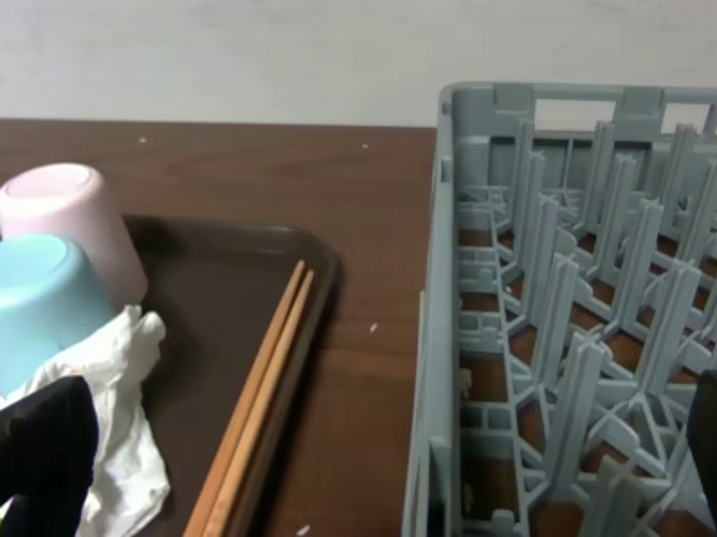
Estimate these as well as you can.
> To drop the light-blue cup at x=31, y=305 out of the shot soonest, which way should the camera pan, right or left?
Right
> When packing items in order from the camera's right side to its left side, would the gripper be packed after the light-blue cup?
No
